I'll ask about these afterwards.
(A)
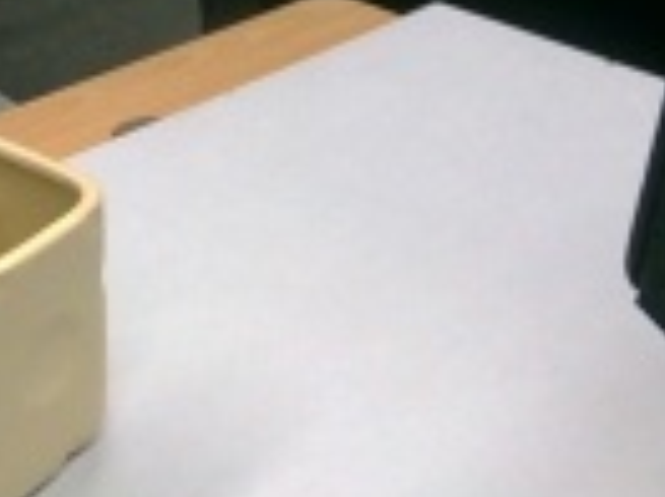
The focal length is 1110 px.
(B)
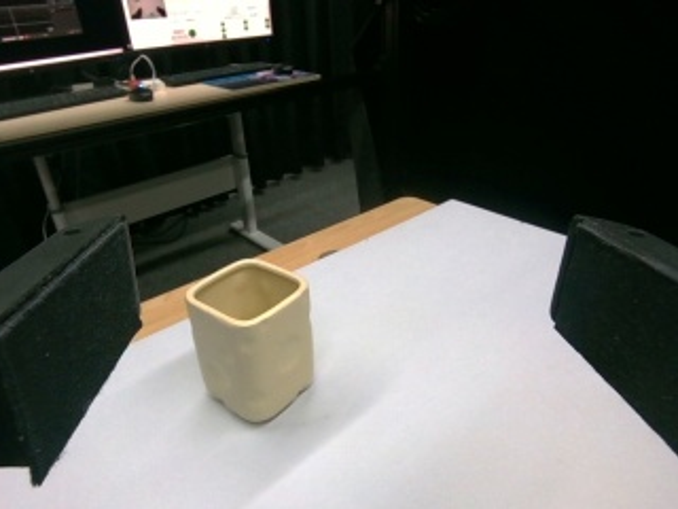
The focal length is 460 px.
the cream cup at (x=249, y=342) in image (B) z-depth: 13.1 in
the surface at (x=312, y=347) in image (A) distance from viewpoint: 18.8 in
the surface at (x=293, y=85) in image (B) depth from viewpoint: 55.4 in
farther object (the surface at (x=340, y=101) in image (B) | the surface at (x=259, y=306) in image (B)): the surface at (x=340, y=101) in image (B)
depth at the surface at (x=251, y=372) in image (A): 18.1 in
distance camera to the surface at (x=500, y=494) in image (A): 16.7 in
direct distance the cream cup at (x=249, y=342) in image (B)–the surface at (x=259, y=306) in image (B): 3.5 in
